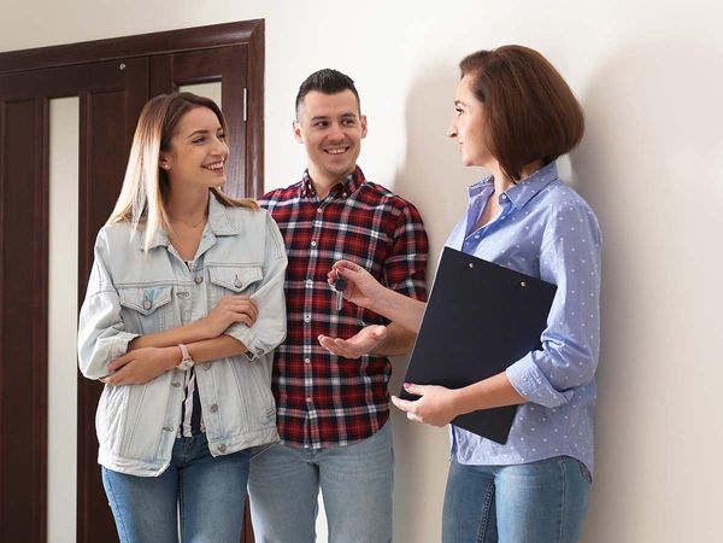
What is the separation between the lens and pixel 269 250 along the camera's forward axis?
2092 mm

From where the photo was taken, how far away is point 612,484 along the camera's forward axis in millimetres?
1704

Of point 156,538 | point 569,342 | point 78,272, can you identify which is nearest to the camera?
point 569,342

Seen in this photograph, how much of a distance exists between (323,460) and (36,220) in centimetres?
157

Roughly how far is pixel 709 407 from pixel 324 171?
1.07m

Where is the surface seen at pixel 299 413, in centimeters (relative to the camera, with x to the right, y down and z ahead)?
(-14, 33, 210)

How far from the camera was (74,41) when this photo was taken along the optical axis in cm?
307

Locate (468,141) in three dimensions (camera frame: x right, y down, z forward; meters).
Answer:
(0.20, -0.25, 1.74)

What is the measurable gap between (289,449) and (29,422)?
1413 millimetres

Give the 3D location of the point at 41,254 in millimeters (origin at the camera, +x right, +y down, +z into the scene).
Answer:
(-1093, -60, 3119)

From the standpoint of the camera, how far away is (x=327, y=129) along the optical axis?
2174mm

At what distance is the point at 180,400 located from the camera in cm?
195

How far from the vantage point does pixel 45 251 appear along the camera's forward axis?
312 centimetres

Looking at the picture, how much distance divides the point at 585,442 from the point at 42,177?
221 centimetres

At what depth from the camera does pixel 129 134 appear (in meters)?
2.99

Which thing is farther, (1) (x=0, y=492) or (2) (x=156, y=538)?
(1) (x=0, y=492)

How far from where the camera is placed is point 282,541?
2121 mm

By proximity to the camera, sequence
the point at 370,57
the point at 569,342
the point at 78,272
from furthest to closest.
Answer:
the point at 78,272 > the point at 370,57 > the point at 569,342

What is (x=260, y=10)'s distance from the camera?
2.78m

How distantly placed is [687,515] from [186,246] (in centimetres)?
117

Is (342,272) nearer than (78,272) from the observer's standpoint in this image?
Yes

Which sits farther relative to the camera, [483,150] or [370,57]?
[370,57]

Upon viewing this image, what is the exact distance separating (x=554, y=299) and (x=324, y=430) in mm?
747
